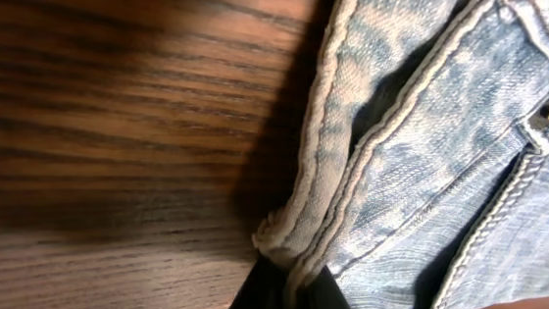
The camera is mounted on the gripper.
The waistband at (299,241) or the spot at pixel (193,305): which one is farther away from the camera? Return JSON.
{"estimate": "spot at pixel (193,305)"}
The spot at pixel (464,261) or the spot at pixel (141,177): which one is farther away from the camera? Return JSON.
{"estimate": "spot at pixel (464,261)"}
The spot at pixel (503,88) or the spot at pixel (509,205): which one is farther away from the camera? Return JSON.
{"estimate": "spot at pixel (509,205)"}
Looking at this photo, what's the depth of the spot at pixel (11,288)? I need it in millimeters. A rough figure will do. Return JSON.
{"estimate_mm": 74}
